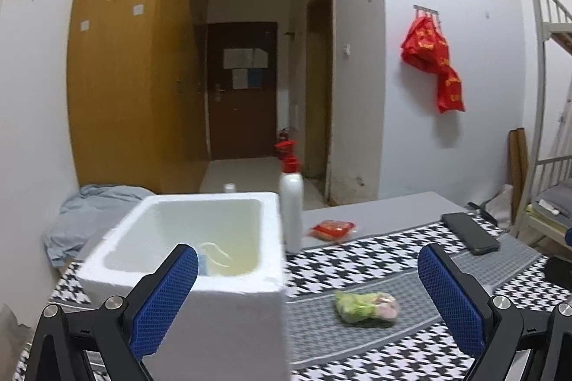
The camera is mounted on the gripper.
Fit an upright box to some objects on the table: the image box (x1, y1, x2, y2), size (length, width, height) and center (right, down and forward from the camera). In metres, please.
1. green snack package: [334, 291, 398, 323]; [0.086, 0.034, 0.034]; [0.103, 0.161, 0.320] m

